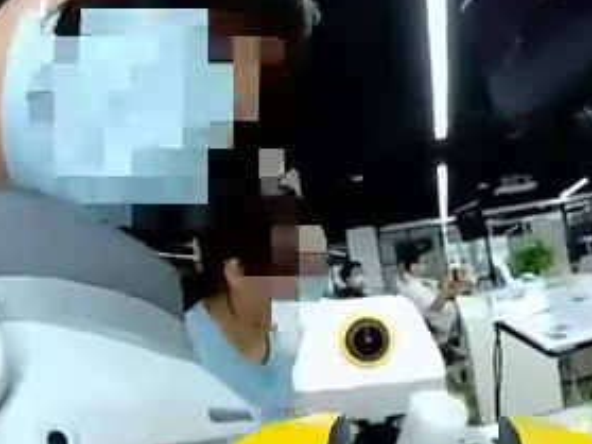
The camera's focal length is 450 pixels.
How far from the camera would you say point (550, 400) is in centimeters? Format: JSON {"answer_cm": 208}
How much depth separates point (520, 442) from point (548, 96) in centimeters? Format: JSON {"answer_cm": 64}
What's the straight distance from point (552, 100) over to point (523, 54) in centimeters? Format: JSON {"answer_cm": 13}
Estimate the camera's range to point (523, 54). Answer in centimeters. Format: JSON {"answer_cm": 77}
